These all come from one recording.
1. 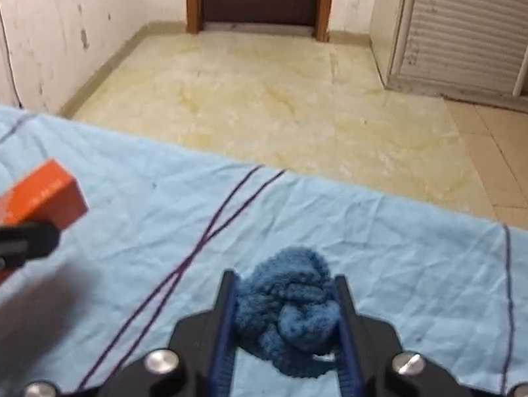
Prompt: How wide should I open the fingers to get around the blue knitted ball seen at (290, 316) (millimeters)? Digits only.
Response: 26

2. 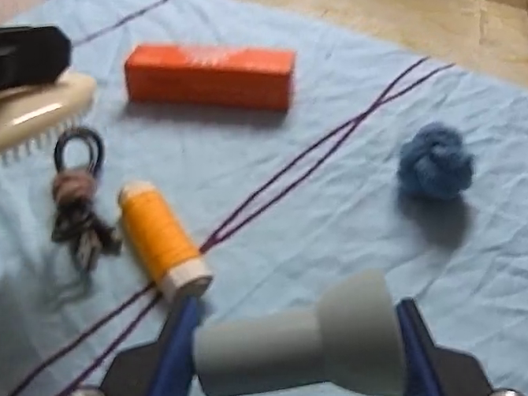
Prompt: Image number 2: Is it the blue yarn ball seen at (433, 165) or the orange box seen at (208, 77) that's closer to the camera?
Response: blue yarn ball

